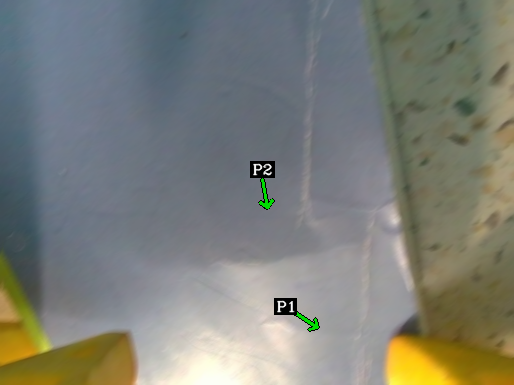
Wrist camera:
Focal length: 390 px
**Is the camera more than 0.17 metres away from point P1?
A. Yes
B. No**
B

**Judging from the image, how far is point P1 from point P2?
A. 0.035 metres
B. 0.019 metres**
A

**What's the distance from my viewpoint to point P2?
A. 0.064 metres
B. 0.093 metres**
B

